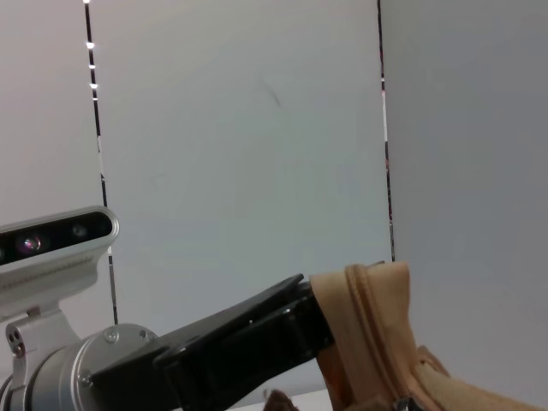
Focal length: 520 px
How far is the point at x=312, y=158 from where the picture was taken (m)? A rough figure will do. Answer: 0.74 meters.
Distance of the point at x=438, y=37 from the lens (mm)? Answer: 659 millimeters.
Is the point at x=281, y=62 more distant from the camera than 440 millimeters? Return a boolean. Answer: True
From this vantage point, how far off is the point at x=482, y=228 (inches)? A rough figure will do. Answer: 25 inches.
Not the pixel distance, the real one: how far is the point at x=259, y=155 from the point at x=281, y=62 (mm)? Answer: 130 millimeters.
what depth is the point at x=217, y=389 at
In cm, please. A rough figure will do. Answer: 18 centimeters.
